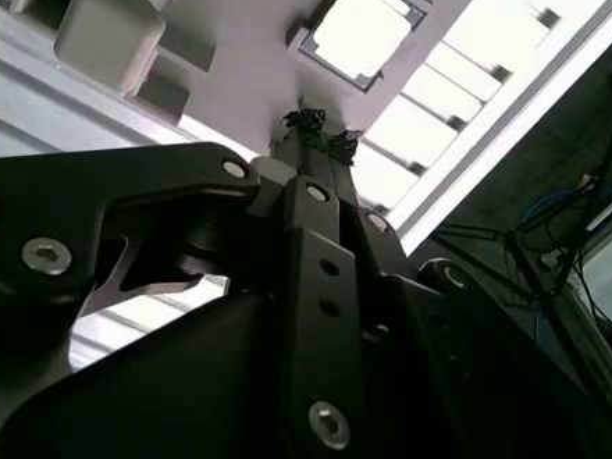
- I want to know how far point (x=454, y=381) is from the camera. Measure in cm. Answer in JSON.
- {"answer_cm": 8.4}
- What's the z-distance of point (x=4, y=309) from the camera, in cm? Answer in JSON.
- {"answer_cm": 6.6}
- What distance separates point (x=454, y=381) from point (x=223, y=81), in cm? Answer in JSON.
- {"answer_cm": 27.8}
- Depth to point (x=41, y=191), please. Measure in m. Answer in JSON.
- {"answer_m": 0.081}
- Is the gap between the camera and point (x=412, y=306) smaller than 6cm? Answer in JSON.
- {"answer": false}
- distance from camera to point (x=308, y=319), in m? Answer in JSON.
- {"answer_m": 0.080}
